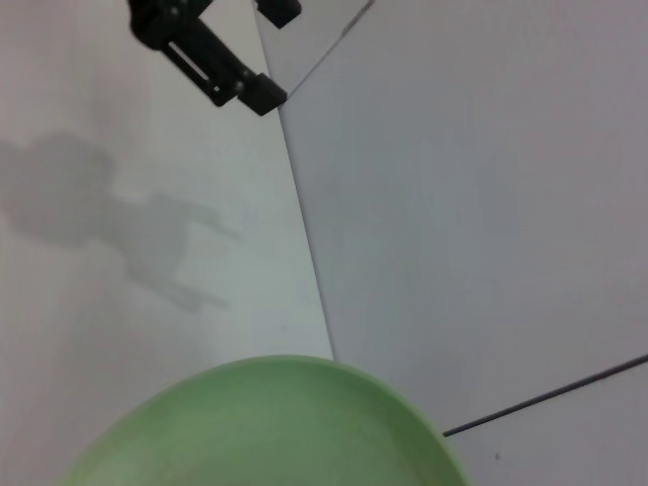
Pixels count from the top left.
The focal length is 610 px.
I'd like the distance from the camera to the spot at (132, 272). The camera is 47.4cm from the spot at (132, 272).
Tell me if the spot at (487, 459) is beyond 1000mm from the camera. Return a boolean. false
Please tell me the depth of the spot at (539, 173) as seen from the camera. Estimated at 43.0cm.
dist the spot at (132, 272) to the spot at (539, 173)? I get 30.9cm.
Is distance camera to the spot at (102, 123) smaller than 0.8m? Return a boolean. true
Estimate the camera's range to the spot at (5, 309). The depth is 40.0cm.
